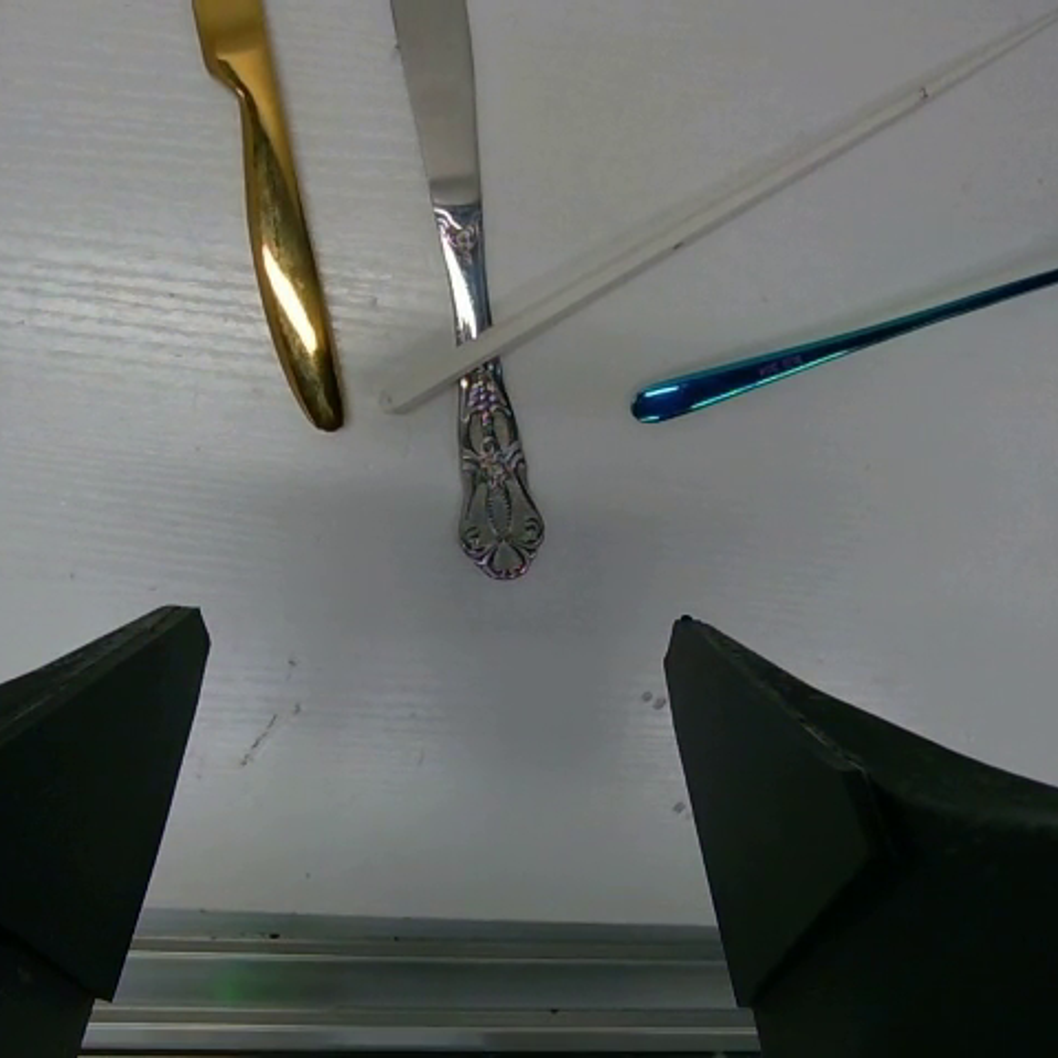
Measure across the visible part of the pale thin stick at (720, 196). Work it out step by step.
Actual size ≈ 19.8 cm
Opposite edges: (380, 396), (954, 59)
Size in the image = sqrt((954 - 380)^2 + (396 - 59)^2) = 666 px
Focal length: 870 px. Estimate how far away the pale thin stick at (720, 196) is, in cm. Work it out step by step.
Distance = focal length * actual size / size in the image = 870 * 19.8 / 666 = 25.9 cm
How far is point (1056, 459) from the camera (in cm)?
28.2
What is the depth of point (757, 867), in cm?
10.3
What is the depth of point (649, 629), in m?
0.282
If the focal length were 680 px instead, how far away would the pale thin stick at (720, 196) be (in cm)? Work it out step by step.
Distance = focal length * actual size / size in the image = 680 * 19.8 / 666 = 20.2 cm
